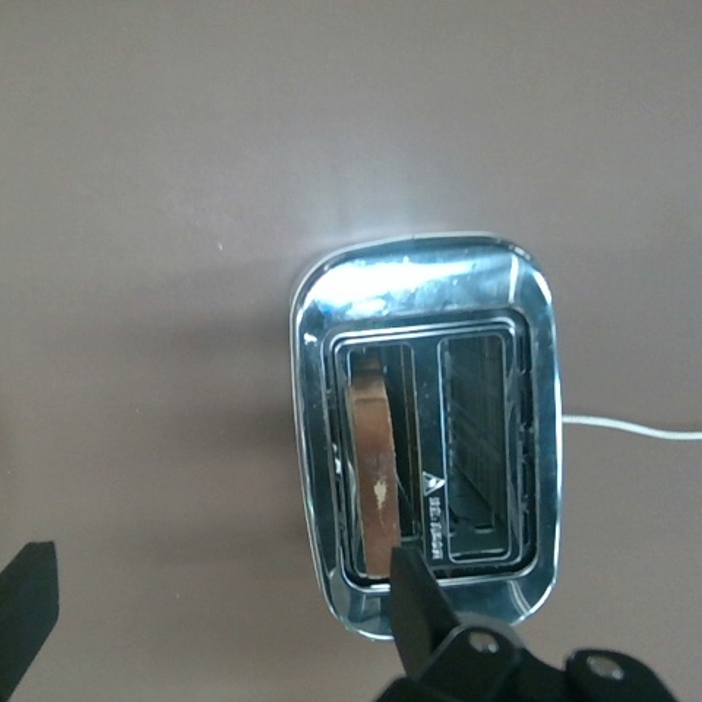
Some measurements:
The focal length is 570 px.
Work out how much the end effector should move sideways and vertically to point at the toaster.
Pointing the fingers straight at the toaster calls for a shift of 101 millimeters right and 79 millimeters up.
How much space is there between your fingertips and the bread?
From the fingertips, the distance to the bread comes to 170 millimeters.
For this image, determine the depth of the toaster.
From the lens, the toaster is about 319 millimeters away.
